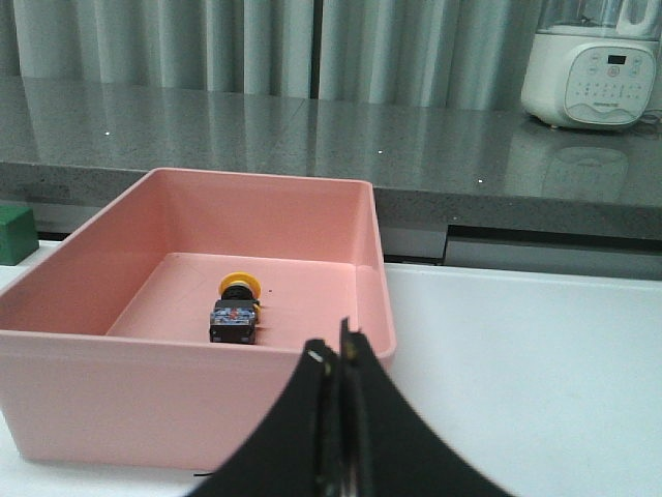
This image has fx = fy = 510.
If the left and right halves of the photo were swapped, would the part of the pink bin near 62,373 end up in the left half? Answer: no
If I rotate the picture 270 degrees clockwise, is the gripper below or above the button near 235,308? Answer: above
